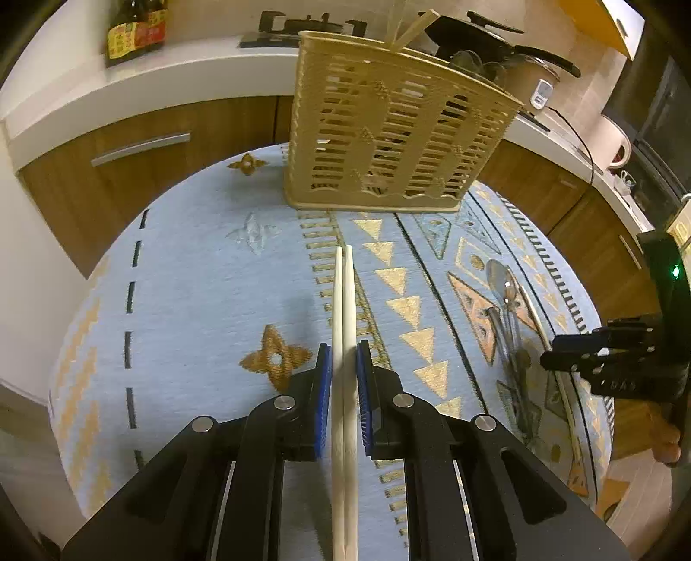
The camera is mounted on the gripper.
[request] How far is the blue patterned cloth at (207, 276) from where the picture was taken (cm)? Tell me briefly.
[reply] The blue patterned cloth at (207, 276) sits about 17.1 cm away.
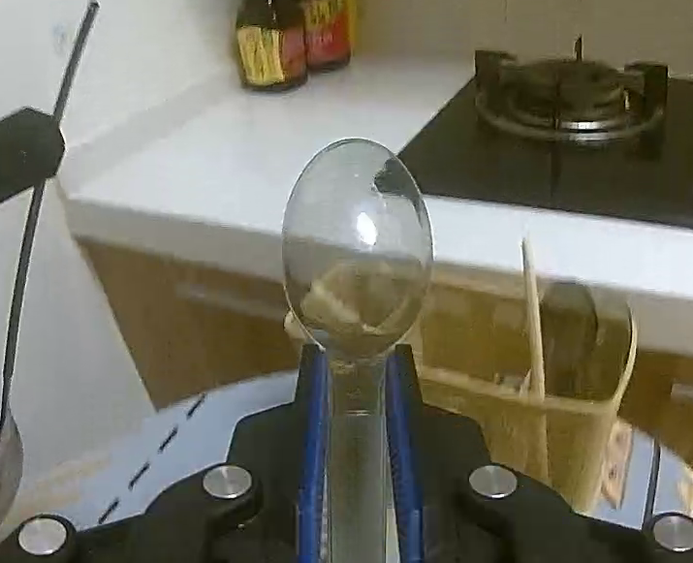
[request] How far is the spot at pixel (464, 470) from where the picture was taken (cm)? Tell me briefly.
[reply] The spot at pixel (464, 470) sits about 8.7 cm away.
